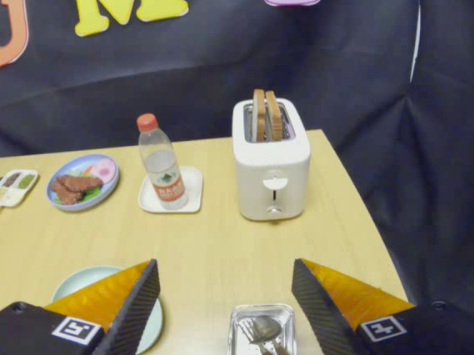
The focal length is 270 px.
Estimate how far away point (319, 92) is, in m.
0.792
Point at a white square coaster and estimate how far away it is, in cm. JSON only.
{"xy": [192, 191], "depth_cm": 57.0}
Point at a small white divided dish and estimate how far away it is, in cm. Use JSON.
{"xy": [14, 187], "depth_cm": 58.5}
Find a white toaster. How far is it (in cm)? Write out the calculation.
Location: (271, 165)
Endpoints: (236, 161), (309, 155)
Apparent size = √((309 − 236)² + (161 − 155)²) = 73 px
Real size ≈ 11.2 cm
Depth = focal length × real size / apparent size = 270 × 11.2 / 73 = 41.4 cm
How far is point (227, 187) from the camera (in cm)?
58.0
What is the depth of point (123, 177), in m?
0.637
